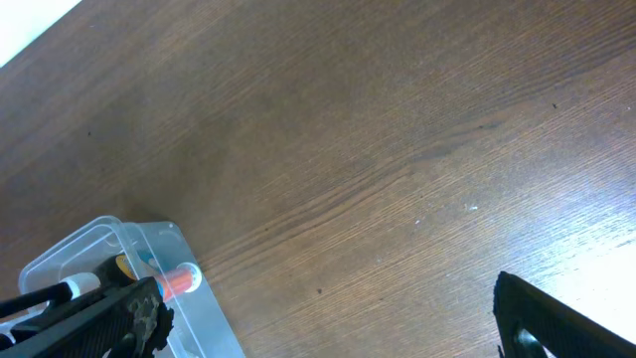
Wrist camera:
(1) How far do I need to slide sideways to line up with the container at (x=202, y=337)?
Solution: The TCP must translate sideways to align with the container at (x=202, y=337), by 11.6cm to the left.
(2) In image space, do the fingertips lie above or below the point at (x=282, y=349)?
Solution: In the camera image, the fingertips are above the point at (x=282, y=349).
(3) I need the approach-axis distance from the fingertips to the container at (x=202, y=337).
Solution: Looking down the gripper's axis, the fingertips are behind the container at (x=202, y=337) by 15.6cm.
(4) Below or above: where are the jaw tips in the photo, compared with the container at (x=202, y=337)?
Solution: The jaw tips appear above the container at (x=202, y=337) in the photo.
